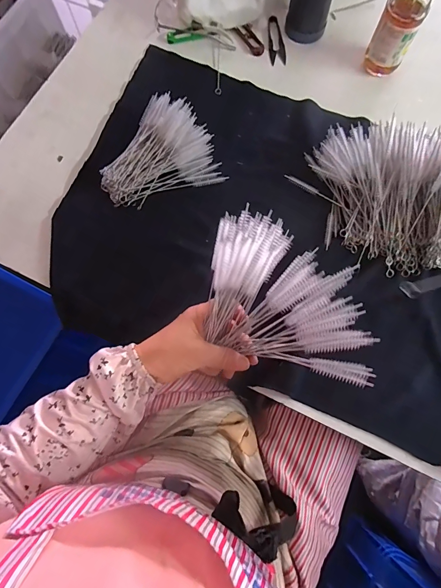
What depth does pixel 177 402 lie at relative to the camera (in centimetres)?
46.5

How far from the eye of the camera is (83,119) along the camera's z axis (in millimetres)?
545

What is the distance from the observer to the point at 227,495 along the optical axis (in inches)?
14.03

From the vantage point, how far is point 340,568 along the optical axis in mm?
929

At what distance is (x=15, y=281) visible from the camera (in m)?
0.795

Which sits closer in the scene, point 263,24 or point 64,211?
point 64,211

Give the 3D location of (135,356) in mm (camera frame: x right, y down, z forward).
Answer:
(-84, 62, 337)

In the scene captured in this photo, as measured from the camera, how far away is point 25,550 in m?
0.210

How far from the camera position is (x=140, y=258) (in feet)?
1.568

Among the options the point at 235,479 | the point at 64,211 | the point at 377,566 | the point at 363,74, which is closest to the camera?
the point at 235,479

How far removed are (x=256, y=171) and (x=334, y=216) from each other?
0.134m

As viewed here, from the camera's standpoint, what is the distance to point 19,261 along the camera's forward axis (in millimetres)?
489

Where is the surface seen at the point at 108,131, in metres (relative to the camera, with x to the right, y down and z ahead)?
(-0.178, -0.257, 0.540)

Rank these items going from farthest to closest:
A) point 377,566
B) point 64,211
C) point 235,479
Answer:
point 377,566 > point 64,211 > point 235,479

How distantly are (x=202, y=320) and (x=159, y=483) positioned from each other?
0.199 meters

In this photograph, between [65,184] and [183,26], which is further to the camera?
[183,26]

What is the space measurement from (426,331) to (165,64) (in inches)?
22.96

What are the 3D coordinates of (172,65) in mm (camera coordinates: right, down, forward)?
(-81, -386, 574)

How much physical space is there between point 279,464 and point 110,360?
0.294m

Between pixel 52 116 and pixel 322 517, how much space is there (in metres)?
0.724

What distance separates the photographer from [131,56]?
1.903 feet

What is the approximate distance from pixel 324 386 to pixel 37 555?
337mm
